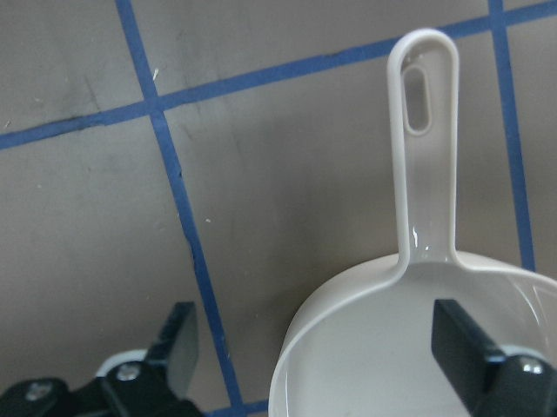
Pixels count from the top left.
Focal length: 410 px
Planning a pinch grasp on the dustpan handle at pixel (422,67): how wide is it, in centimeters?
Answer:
4.4 centimeters.
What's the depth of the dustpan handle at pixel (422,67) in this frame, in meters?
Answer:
0.275 meters.
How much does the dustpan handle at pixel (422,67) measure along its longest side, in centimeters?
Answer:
16.1 centimeters.
